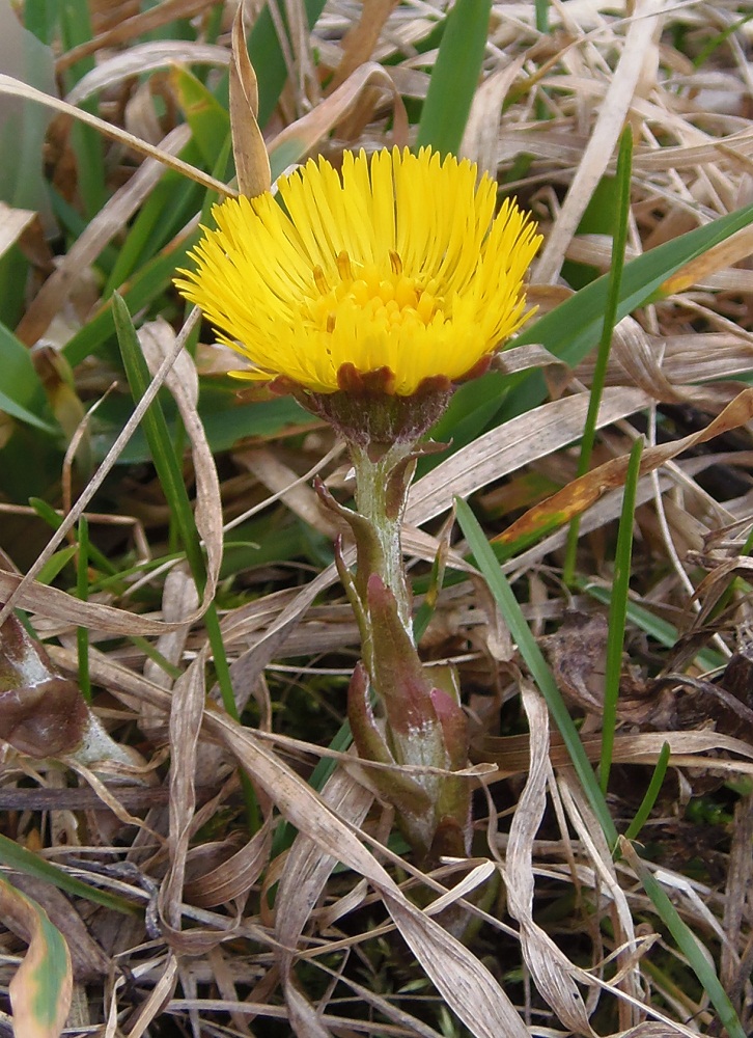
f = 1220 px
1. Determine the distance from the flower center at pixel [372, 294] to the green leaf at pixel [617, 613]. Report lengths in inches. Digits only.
1.3
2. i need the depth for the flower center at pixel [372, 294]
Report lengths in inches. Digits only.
3.8
